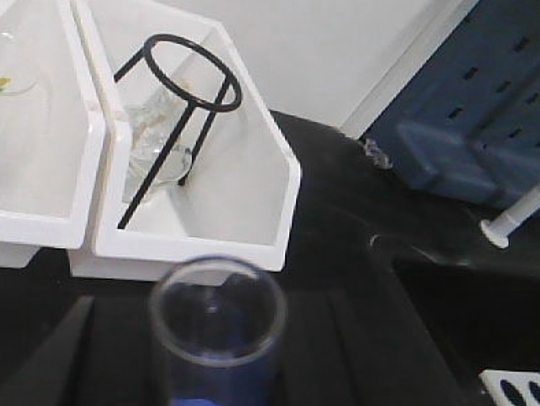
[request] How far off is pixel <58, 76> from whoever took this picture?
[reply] 0.432 meters
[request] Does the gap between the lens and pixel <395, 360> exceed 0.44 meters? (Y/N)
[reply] Y
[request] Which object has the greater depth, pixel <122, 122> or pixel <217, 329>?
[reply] pixel <122, 122>
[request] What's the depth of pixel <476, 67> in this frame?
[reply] 0.842 meters
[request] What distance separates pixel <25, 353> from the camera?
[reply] 0.397 meters
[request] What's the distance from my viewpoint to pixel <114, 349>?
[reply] 0.090 meters
